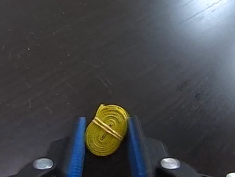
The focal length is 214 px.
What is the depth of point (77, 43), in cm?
15.2
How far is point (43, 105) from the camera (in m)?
0.131
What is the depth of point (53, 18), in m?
0.160
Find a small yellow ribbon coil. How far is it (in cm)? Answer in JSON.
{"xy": [106, 131], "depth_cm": 11.3}
